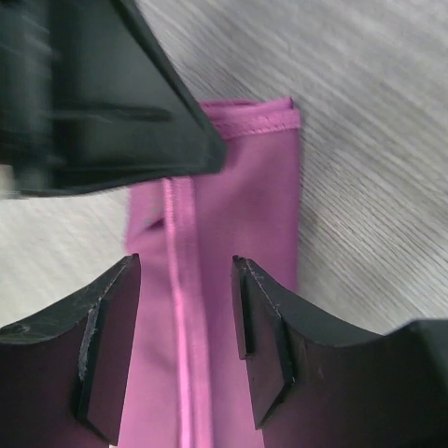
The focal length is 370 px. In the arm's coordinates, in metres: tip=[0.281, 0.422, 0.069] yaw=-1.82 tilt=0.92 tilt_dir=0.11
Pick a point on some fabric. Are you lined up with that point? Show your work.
Fabric: pixel (189, 223)
Where the gripper would land if it went straight down: (218, 257)
Offset right in the picture ≈ -0.013 m
Offset up in the picture ≈ 0.017 m
Picture right, in the arm's axes = (cos(yaw), sin(yaw)) = (cos(-1.82), sin(-1.82)) = (-0.247, -0.969)
Picture up, in the arm's axes = (-sin(yaw), cos(yaw)) = (0.969, -0.247)
Move = offset right * picture right + offset up * picture up = -0.013 * (-0.247, -0.969) + 0.017 * (0.969, -0.247) = (0.020, 0.008) m
New position = tip + move = (0.281, 0.422) + (0.020, 0.008) = (0.301, 0.430) m
Length of the move = sqrt(0.020^2 + 0.008^2) = 0.022 m
Lined up (within 0.02 m)? 0.022 >= 0.02, so no
